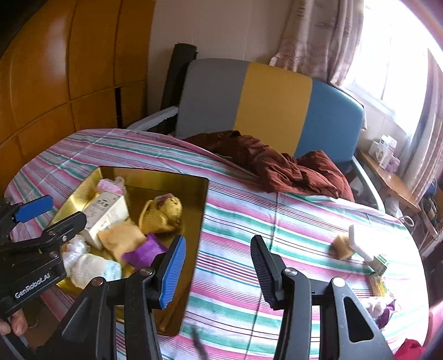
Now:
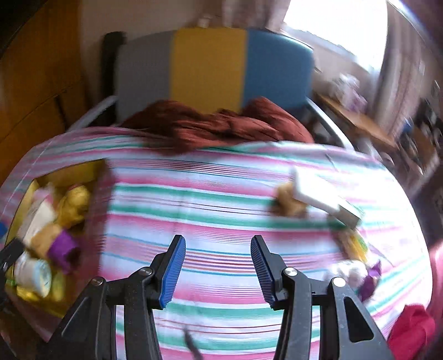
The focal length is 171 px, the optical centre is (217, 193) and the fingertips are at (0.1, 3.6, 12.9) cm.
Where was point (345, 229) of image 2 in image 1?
[374, 274]
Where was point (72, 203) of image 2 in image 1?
[167, 211]
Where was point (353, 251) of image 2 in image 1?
[377, 290]
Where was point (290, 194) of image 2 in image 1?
[347, 244]
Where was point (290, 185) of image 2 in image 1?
[346, 236]
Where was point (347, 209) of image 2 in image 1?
[378, 259]
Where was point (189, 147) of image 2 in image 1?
[274, 188]
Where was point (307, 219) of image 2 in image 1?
[351, 263]
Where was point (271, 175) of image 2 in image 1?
[330, 225]
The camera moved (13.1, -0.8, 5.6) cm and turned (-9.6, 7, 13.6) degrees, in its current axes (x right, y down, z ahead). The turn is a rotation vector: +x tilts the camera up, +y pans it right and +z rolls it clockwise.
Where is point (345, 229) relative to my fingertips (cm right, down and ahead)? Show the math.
In image 1: (374, 274)
Lens distortion: too large to triangulate
Estimated depth ≈ 23.9 cm
Right of the camera ≈ 23.2 cm
Down from the camera ≈ 6.6 cm
From the fingertips = (right, down, depth) - fingertips = (23.2, 6.6, 23.9) - (0.1, 3.6, 12.9) = (23.1, 3.0, 11.0) cm
Would the fingertips close on that exact spot? no
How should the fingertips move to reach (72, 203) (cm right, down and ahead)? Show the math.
In image 1: (167, 211)
Lens distortion: too large to triangulate
Estimated depth ≈ 21.0 cm
Right of the camera ≈ -24.4 cm
Down from the camera ≈ 1.6 cm
From the fingertips = (right, down, depth) - fingertips = (-24.4, 1.6, 21.0) - (0.1, 3.6, 12.9) = (-24.5, -2.0, 8.1) cm
Would the fingertips close on that exact spot? no
